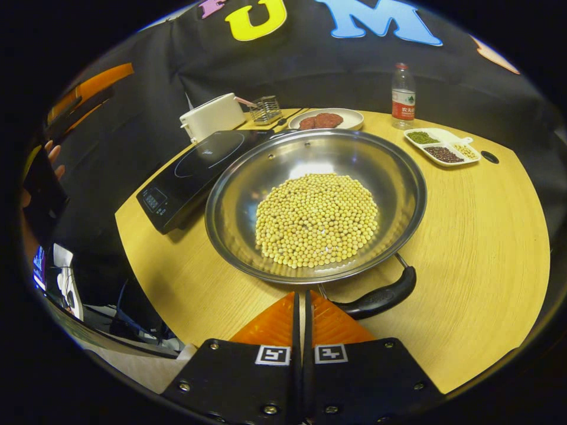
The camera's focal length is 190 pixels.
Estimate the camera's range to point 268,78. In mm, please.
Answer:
589
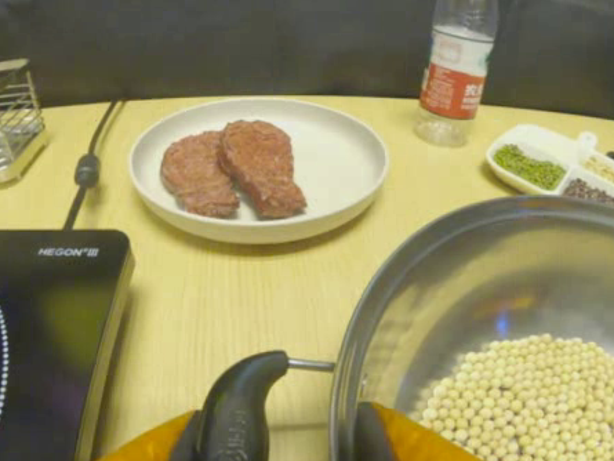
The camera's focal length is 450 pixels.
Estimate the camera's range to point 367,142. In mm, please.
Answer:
387
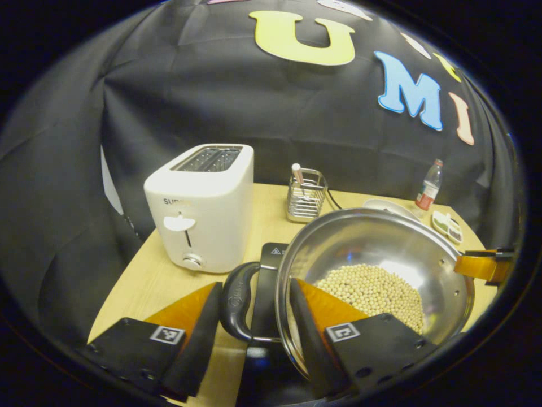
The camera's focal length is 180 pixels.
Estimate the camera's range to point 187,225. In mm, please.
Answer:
181
